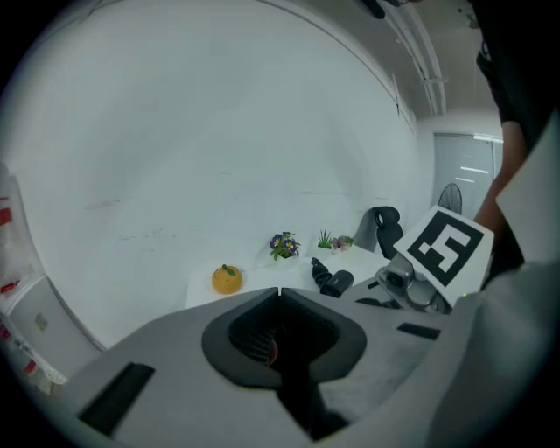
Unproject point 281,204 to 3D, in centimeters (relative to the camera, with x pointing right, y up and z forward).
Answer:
(0.9, 7.7, 51.0)

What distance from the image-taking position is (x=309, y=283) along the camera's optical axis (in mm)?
451

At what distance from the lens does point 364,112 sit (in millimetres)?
625

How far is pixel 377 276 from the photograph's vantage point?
126 mm

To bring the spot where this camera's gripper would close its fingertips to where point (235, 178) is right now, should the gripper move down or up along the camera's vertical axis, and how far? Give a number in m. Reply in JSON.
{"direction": "up", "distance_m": 0.204}

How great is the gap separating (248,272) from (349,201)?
25.89 inches

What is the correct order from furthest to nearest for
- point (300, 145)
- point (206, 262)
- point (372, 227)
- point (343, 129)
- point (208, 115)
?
1. point (372, 227)
2. point (343, 129)
3. point (300, 145)
4. point (206, 262)
5. point (208, 115)

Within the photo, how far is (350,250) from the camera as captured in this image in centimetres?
70.7

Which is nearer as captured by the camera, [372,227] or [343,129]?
[343,129]

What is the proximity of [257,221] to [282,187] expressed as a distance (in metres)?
0.160

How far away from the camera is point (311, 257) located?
24.85 inches

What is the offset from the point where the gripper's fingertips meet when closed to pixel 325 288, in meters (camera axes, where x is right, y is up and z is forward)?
(0.131, -0.141, 0.255)

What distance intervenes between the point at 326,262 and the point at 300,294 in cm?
55.5

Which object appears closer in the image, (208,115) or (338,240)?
(208,115)

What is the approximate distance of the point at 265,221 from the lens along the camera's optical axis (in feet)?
1.631

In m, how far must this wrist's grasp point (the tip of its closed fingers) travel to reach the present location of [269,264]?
0.458

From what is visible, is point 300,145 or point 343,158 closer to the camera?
point 300,145

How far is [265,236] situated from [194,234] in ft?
0.836

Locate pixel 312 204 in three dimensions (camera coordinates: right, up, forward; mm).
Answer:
(153, 90, 583)

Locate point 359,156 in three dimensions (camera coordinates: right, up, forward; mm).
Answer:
(482, 409, 673)

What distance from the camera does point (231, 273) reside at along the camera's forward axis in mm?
389

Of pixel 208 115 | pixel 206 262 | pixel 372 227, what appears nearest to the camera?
pixel 208 115

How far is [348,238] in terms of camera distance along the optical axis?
69.4 centimetres

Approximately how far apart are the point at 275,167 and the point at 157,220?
0.431 m

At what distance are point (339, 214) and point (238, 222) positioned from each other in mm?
540

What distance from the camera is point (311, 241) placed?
636 mm

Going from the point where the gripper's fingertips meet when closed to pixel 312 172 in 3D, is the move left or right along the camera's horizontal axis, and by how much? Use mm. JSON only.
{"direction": "right", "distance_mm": 139}
